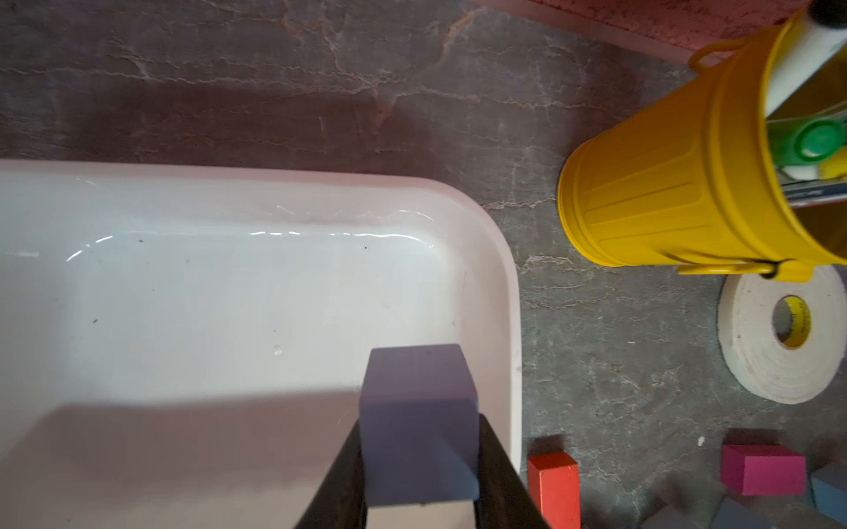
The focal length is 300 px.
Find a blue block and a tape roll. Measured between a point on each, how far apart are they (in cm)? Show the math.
Blue block: at (419, 404), depth: about 7.4 cm
Tape roll: at (763, 370), depth: about 23.3 cm
Difference across the image: about 27.4 cm
Depth difference = 23.3 - 7.4 = 15.9 cm
Distance = sqrt(difference across the image^2 + depth difference^2) = sqrt(27.4^2 + 15.9^2) = 31.7 cm
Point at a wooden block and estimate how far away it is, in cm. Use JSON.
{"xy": [554, 469], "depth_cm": 19.4}
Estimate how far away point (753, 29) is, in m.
0.229
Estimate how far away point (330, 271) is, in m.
0.182
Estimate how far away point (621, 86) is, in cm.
22.8
